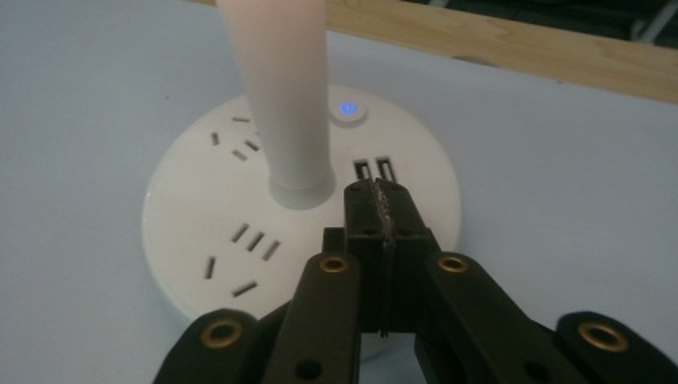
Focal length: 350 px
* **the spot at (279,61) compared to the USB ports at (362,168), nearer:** The spot at (279,61).
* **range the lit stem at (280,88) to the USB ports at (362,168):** 6 cm.
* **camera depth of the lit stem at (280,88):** 8 cm.
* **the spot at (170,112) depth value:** 19 cm.
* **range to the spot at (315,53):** 8 cm.
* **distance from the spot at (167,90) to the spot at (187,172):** 10 cm.
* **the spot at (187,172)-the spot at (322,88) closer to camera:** The spot at (322,88).
